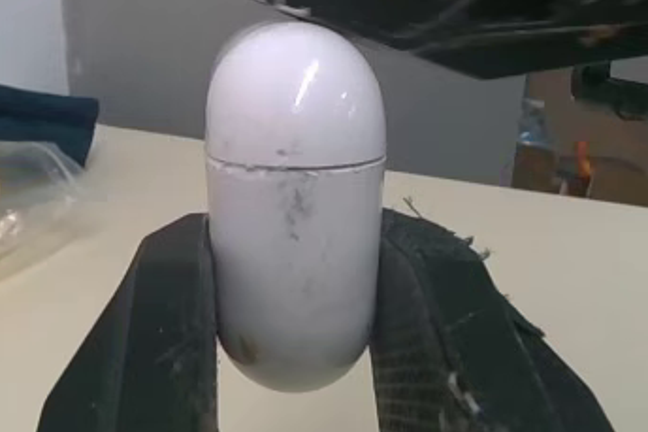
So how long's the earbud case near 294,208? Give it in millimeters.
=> ~42 mm
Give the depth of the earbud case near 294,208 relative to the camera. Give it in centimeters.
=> ~7.8 cm
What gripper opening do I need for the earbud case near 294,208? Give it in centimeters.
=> ~1.9 cm
